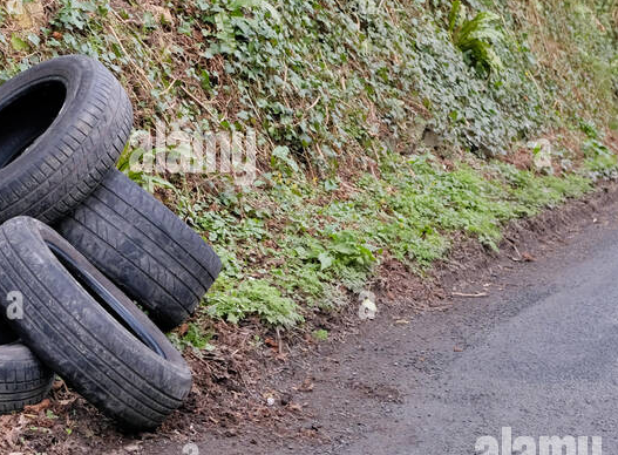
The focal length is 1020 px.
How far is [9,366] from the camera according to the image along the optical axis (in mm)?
4553

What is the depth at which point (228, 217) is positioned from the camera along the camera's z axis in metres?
7.32

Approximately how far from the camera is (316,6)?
11015 mm

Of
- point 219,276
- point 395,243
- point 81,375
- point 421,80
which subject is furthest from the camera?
point 421,80

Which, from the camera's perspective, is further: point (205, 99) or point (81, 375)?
point (205, 99)

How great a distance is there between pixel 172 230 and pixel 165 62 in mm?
3191

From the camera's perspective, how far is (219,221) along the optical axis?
714 centimetres

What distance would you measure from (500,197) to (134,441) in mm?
6442

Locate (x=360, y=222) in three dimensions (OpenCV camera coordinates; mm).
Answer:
(403, -44, 8329)

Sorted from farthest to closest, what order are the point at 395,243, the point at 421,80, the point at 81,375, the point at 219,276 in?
the point at 421,80
the point at 395,243
the point at 219,276
the point at 81,375

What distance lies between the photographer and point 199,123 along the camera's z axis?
8.22 metres

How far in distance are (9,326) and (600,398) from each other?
304cm

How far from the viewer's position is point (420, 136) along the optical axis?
36.9 ft

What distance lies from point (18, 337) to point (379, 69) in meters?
7.32

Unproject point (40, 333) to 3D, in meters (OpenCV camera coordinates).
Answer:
(-1.25, 0.50, 4.65)

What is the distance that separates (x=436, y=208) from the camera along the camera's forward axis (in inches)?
369

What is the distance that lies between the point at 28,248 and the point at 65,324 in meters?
0.43

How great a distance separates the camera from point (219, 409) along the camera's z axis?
5187 millimetres

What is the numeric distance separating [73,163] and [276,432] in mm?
1797

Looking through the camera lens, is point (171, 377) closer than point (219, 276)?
Yes

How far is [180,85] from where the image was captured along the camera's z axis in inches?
333

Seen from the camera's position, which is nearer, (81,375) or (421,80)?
(81,375)

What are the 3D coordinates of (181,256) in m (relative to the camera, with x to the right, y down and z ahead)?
(-0.72, 0.16, 5.63)
